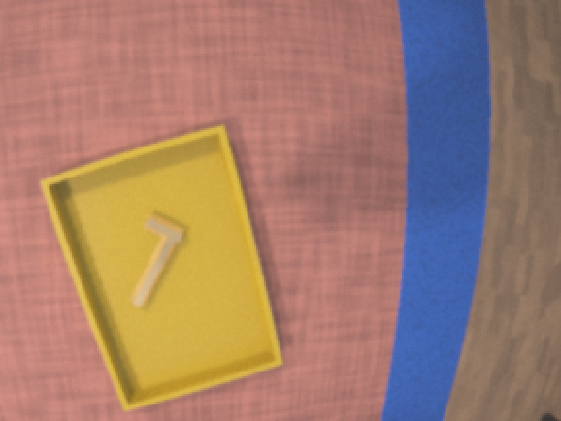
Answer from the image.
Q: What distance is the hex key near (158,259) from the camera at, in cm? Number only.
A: 21.1
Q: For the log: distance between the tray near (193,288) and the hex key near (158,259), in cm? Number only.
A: 2.7
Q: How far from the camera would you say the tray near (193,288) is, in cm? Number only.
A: 22.6
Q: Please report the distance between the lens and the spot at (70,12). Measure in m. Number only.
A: 0.194
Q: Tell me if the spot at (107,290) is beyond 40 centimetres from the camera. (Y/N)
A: N
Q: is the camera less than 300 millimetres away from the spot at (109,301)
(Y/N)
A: Y
